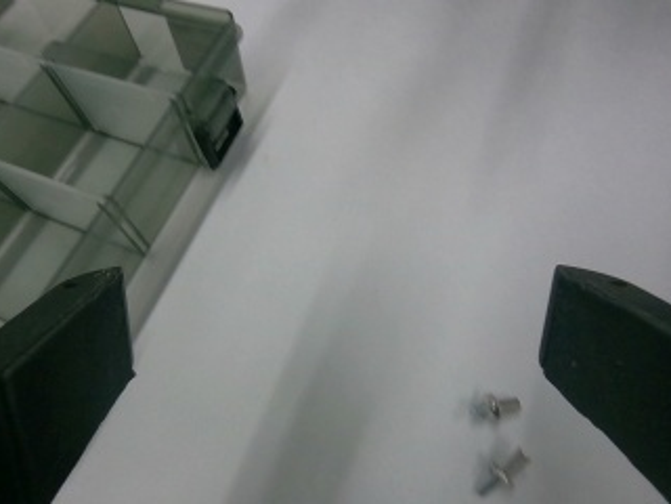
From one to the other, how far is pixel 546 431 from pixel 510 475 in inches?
0.75

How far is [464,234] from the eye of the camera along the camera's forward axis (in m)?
0.186

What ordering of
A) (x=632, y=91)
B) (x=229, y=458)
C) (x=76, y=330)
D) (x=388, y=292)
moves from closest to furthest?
(x=76, y=330) < (x=229, y=458) < (x=388, y=292) < (x=632, y=91)

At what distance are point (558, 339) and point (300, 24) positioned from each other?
0.212 m

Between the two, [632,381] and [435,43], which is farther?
[435,43]

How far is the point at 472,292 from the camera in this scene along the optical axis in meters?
0.175

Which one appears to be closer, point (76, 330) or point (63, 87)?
point (76, 330)

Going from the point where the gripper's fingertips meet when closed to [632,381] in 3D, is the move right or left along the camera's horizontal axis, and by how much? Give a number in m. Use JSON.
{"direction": "right", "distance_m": 0.049}

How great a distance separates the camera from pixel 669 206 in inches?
7.48

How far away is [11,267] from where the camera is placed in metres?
0.179

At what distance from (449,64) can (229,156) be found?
11.6 cm

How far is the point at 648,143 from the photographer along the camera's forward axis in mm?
203

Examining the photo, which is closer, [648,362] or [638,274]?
[648,362]

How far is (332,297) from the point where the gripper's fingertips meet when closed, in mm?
62

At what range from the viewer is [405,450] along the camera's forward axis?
0.496 feet

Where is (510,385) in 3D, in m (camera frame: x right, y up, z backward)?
(0.060, -0.046, -0.160)

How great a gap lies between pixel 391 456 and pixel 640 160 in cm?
15.9

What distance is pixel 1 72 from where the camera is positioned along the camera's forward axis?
0.195 metres

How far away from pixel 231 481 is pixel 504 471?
0.287 feet

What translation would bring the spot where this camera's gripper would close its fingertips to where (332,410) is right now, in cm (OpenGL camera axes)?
(-0.2, -4.7, -4.3)

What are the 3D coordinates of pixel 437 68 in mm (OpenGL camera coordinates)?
(49, 89, -225)

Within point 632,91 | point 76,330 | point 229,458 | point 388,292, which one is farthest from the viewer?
point 632,91

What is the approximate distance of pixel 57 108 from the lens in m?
0.190

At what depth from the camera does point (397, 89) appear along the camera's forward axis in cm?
22.0

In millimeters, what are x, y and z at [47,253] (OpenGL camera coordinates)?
(-122, 0, -182)

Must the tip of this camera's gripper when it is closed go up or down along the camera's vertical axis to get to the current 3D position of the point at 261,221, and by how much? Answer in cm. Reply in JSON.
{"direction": "up", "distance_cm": 2.0}

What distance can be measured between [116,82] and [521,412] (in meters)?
0.189
